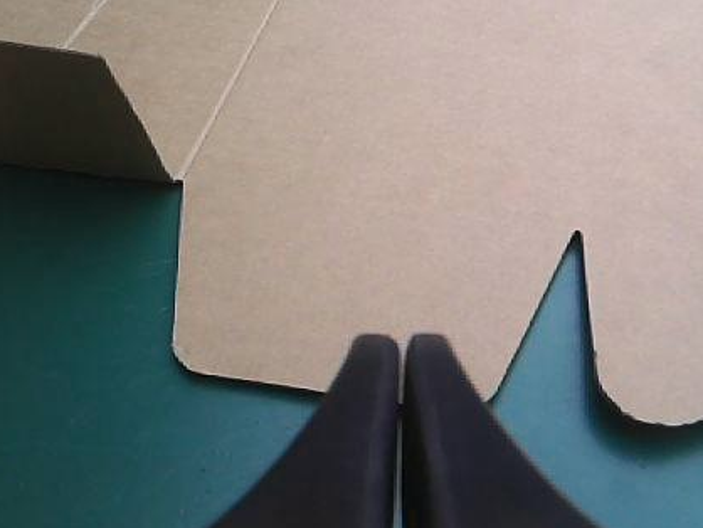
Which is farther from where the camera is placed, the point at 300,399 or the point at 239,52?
the point at 239,52

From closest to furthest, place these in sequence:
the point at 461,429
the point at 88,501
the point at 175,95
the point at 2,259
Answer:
the point at 461,429
the point at 88,501
the point at 2,259
the point at 175,95

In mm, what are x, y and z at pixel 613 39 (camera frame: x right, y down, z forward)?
(148, -127, 456)

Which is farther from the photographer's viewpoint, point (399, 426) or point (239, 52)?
point (239, 52)

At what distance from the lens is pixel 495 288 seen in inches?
13.39

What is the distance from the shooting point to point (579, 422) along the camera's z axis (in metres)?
0.302

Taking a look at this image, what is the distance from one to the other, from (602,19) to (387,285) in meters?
0.240

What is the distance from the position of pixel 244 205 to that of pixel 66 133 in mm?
79

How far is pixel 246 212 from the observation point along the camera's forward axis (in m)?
0.364

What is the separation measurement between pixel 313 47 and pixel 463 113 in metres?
0.094

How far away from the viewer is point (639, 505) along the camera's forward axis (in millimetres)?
283

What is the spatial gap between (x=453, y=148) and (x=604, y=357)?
128 mm

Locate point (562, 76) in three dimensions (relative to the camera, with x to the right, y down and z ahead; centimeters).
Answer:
(11.3, -10.0, 43.4)

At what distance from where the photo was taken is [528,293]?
338 millimetres

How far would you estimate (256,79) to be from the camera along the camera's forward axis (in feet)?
1.398

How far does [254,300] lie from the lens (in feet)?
1.097

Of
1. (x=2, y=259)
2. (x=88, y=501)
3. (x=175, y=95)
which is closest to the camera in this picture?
(x=88, y=501)

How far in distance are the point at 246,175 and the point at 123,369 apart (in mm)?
107

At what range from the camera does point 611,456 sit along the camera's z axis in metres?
0.294

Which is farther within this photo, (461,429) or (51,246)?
(51,246)

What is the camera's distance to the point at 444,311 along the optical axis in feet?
1.088

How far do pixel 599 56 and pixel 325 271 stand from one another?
21.4 cm

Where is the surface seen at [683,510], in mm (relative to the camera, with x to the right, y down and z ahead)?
(110, 81, 282)
